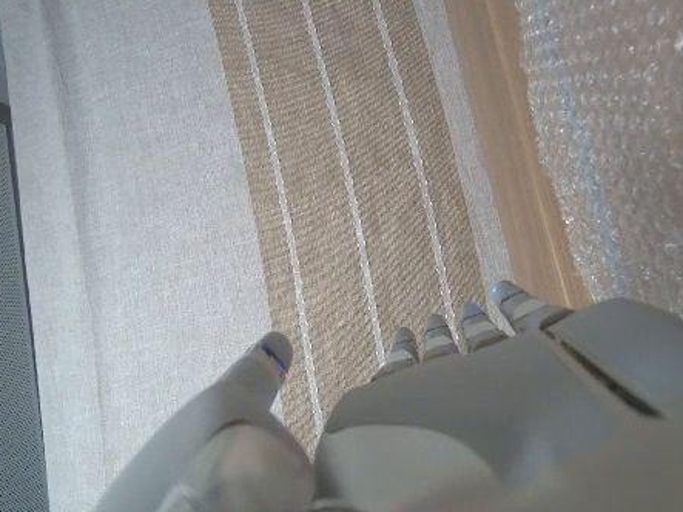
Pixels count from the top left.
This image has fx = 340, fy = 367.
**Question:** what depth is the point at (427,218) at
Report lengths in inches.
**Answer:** 19.7

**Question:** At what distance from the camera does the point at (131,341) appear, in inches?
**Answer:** 23.9

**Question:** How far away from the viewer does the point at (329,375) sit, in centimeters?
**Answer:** 51.2

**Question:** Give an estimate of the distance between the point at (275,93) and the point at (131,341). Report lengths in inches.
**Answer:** 17.8

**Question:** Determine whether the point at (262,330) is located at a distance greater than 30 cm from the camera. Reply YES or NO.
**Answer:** YES

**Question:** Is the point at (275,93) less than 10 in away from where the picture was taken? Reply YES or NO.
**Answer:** NO

